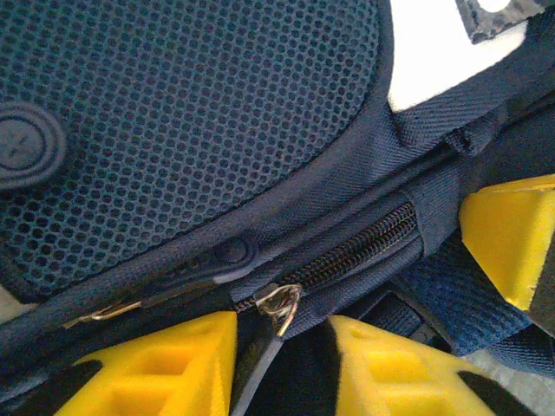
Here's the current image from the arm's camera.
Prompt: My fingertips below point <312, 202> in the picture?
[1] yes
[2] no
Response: 1

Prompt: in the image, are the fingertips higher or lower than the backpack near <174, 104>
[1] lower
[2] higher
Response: 1

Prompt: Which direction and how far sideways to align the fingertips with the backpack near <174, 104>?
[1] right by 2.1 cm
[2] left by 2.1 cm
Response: 2

